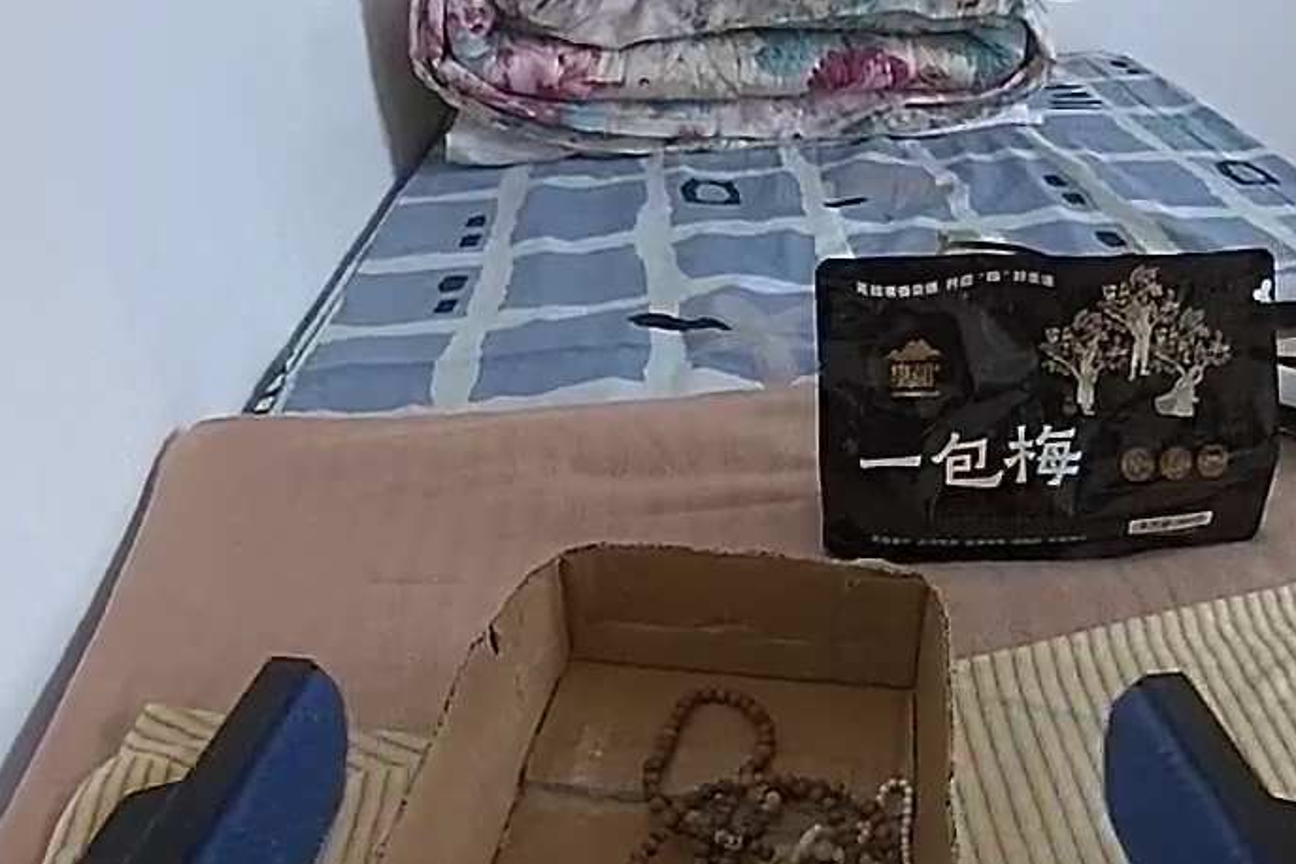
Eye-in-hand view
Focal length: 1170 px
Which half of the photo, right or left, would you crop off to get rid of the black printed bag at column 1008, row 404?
right
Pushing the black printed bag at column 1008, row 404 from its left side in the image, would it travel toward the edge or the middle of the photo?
the edge
